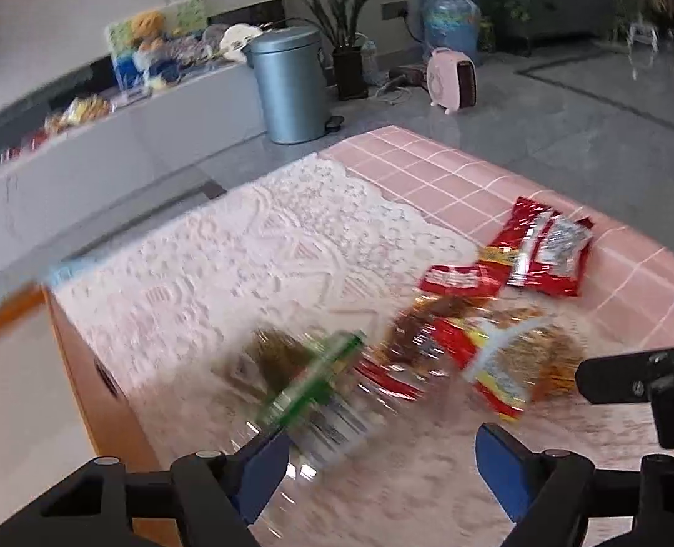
Does the spot at x=519, y=277 appear closer to the camera than the orange-red noodle packet at pixel x=511, y=364 in this picture? No
I'd like the distance from the camera to the spot at x=357, y=105. About 183.3 centimetres
Give the depth of the spot at x=579, y=98 relative to the camera. About 173.9 centimetres
